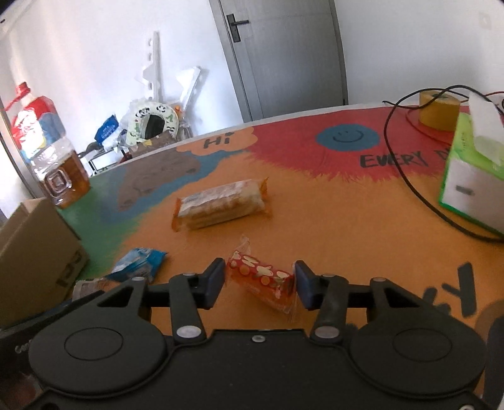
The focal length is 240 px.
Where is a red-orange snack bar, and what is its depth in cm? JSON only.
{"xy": [263, 278], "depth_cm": 12.5}
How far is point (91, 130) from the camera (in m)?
1.72
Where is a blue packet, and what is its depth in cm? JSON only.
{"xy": [139, 263], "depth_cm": 17.8}
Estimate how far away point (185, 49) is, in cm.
140.0
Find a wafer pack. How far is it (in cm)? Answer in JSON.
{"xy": [220, 205], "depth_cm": 22.3}
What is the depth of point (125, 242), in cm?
25.2
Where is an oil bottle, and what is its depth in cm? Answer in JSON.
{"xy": [60, 167], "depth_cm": 34.3}
